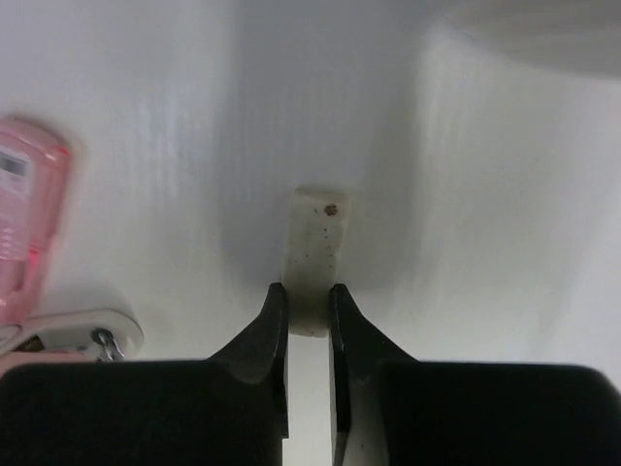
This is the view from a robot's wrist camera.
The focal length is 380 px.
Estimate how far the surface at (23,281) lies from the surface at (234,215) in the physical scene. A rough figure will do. 3 in
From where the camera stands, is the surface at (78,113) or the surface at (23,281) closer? the surface at (78,113)
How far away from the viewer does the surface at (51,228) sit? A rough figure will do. 5 in
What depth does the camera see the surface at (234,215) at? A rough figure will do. 5 in
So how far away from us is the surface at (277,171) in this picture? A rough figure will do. 5 in
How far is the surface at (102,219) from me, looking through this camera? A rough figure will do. 5 in
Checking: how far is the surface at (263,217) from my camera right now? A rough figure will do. 5 in
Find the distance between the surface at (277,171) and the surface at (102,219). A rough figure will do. 3 in
